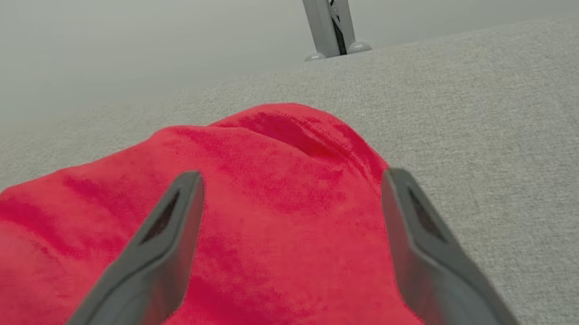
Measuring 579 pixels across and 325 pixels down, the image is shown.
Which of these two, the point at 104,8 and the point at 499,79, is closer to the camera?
the point at 499,79

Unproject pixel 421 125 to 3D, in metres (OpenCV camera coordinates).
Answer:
(0.083, -0.024, 0.280)

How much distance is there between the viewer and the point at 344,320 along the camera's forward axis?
18.6cm

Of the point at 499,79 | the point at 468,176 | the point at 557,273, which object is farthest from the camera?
the point at 499,79

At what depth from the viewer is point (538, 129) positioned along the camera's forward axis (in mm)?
249

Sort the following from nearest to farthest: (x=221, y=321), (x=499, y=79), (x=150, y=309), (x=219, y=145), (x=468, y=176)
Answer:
1. (x=150, y=309)
2. (x=221, y=321)
3. (x=468, y=176)
4. (x=219, y=145)
5. (x=499, y=79)

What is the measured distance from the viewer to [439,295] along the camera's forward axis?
0.261 feet

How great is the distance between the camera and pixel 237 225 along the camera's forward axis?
8.89 inches

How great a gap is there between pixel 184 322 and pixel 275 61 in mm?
545

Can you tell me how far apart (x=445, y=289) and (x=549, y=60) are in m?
0.288

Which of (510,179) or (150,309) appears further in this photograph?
(510,179)

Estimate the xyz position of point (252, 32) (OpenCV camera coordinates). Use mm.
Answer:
(-58, -203, 674)

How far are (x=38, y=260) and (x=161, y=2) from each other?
19.96 inches

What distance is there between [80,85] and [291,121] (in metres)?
0.630

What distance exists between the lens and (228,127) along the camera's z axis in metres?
0.276

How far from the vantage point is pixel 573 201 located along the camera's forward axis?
0.207m

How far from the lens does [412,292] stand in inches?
3.48

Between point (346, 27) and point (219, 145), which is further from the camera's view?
point (346, 27)

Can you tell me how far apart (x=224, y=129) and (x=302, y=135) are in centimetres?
4.8

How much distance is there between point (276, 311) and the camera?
0.644ft

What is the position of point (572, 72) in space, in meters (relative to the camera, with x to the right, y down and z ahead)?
(0.185, -0.058, 0.283)

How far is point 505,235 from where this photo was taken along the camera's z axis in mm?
204

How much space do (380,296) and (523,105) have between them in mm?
158
